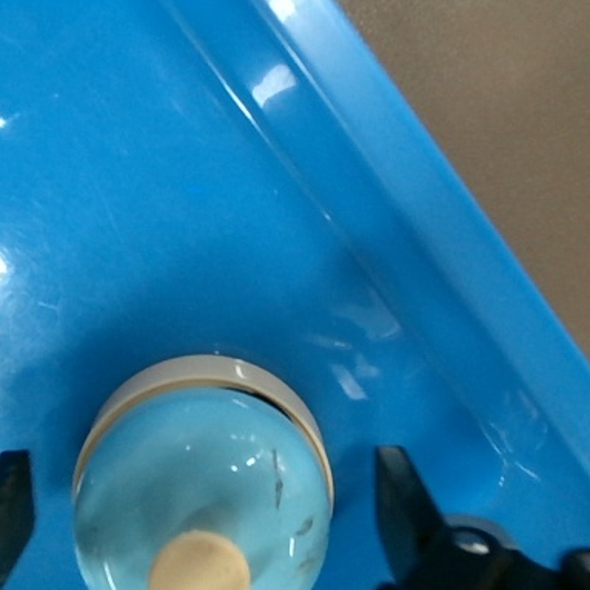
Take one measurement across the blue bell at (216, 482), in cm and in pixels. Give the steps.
True span ~ 6.1 cm
Endpoints: (73, 482), (331, 482)
Span in pixels = 331 - 73 = 258 px
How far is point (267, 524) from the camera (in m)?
0.13
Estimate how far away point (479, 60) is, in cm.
14.7
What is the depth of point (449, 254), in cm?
12.0
